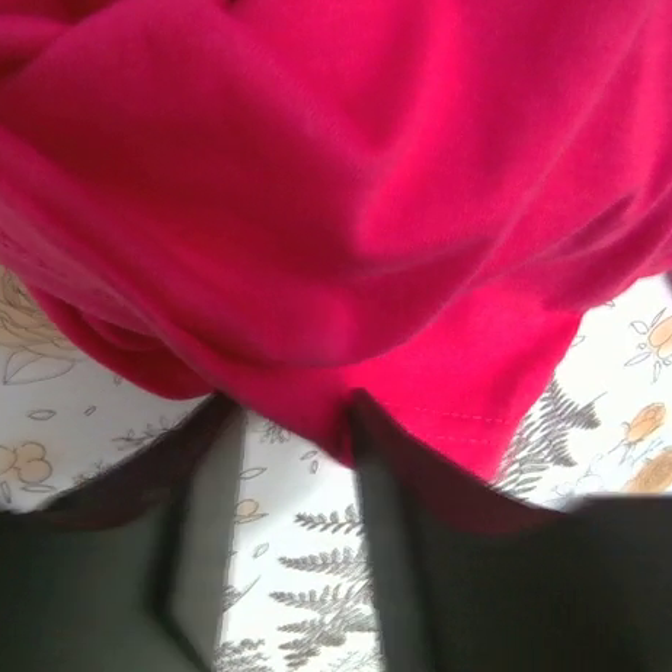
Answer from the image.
Are the gripper fingertips closer than 2 inches to the cloth at (285, 192)?
No.
